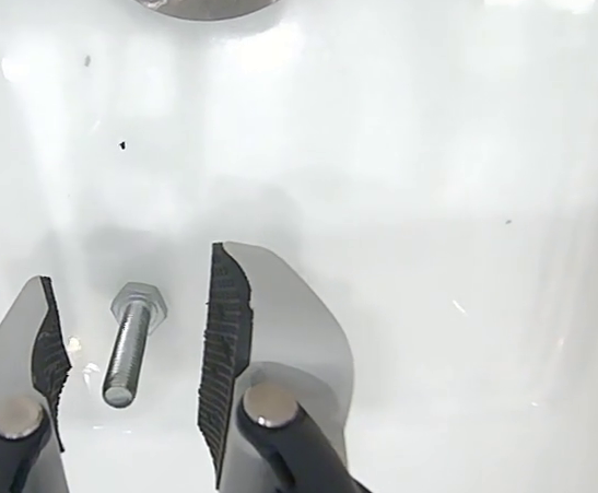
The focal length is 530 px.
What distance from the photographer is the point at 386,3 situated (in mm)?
119

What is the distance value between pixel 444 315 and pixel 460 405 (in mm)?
34

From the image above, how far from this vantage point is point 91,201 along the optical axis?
0.422 ft

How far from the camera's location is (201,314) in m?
0.145

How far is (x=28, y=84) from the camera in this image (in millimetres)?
115

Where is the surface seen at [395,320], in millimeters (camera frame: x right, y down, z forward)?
(24, 21, 152)

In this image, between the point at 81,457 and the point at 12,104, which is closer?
the point at 12,104

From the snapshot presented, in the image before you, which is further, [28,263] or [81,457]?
[81,457]

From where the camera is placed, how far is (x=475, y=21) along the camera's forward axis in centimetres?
12.2

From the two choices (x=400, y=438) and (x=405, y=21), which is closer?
(x=405, y=21)

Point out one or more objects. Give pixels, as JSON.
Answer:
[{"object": "clear plastic tray", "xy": [541, 223]}]

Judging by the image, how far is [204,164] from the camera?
0.420 feet

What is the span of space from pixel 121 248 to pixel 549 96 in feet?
0.352

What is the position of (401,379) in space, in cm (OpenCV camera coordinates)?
(2.8, 4.0, 16.1)

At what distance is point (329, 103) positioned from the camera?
0.126 metres

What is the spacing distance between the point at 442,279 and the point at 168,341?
0.253ft

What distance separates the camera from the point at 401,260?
14.4 centimetres

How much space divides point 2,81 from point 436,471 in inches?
6.82
